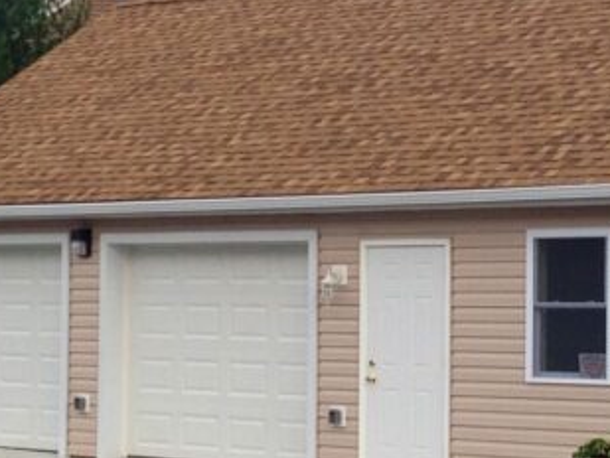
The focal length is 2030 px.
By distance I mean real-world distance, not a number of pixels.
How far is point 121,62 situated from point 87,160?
2843 millimetres

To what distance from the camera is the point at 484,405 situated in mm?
16475

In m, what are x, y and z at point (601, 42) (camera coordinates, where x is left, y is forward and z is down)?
(-2.64, 17.95, -1.66)

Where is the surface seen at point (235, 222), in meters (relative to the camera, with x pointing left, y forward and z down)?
(0.62, 18.37, -0.06)

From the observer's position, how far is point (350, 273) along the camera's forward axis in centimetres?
1742

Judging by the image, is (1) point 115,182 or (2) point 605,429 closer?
(2) point 605,429

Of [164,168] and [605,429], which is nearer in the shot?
[605,429]

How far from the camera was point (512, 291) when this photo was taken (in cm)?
1628

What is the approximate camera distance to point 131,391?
19.5 metres

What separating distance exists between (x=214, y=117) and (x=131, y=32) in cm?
394

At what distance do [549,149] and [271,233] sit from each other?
294 cm

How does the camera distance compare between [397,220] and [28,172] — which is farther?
[28,172]

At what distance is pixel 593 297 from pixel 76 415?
231 inches

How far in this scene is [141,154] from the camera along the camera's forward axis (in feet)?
64.9

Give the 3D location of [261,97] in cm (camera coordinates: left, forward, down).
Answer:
(43, 2001, -129)

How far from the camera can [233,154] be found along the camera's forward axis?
61.9 feet

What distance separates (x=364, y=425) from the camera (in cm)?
1732

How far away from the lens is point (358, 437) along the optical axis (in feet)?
56.9

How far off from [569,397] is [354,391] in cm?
220

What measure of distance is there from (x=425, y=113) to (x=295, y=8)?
14.8 feet

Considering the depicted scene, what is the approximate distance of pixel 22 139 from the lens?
21.5 meters
